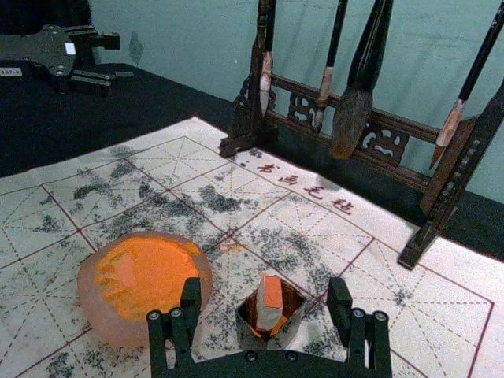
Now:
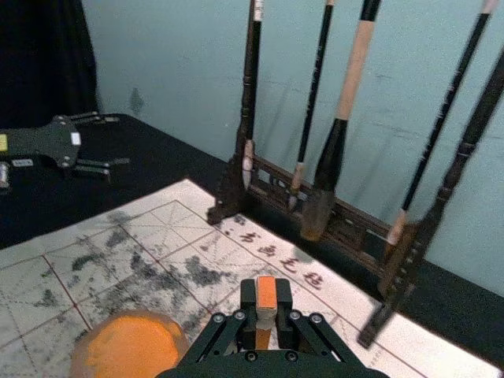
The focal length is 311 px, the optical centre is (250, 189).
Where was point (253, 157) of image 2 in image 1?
[271, 75]
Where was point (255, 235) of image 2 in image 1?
[274, 166]
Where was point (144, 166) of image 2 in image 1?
[148, 107]
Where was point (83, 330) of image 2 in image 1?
[88, 253]
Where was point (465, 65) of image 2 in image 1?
out of view
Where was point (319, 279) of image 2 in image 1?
[349, 205]
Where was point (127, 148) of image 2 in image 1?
[129, 92]
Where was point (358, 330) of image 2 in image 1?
[398, 252]
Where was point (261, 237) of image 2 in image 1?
[280, 168]
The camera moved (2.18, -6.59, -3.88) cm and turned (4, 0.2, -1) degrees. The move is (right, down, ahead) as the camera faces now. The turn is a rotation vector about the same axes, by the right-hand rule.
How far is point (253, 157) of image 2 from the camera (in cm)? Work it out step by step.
Match in image 1: (271, 75)
Lens distortion: small
Without the rotation = (271, 75) rotated by (-4, -0.2, 1) degrees = (271, 99)
Disparity in y = 99 − 157 = -58 px
Pixels from centre = 99 − 189 = -90 px
Depth = (focal length × move down − pixels from centre × move ahead) ÷ disparity = (311 × (-6.59) − (-90) × (-3.88)) ÷ (-58) = (-2049.49 − 349.2) ÷ (-58) = -2398.69 ÷ (-58) = 41.4 cm
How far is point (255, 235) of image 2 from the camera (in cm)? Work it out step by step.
Match in image 1: (274, 166)
Lens distortion: small
Without the rotation = (274, 166) rotated by (-4, -0.2, 1) degrees = (273, 188)
Disparity in y = 188 − 235 = -47 px
Pixels from centre = 188 − 189 = -1 px
Depth = (focal length × move down − pixels from centre × move ahead) ÷ disparity = (311 × (-6.59) − (-1) × (-3.88)) ÷ (-47) = (-2049.49 − 3.88) ÷ (-47) = -2053.37 ÷ (-47) = 43.7 cm
